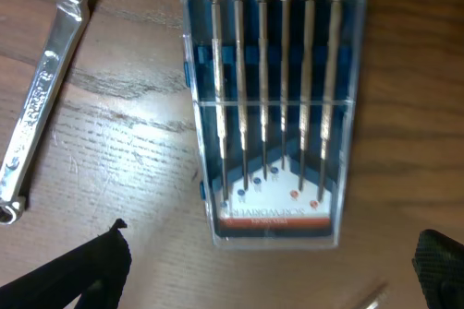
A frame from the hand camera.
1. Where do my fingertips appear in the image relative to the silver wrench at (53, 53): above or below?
Below.
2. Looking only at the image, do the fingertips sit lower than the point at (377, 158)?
Yes.
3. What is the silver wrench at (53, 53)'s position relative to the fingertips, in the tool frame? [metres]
0.100 m left / 0.052 m up / 0.070 m forward.
